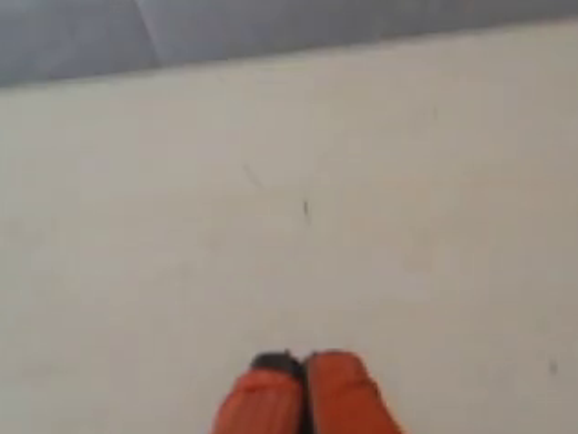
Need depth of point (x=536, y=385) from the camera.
Around 0.419m
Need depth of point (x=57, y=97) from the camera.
Around 0.698m
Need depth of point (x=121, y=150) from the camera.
Around 0.627m
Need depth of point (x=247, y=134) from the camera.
Around 0.612m
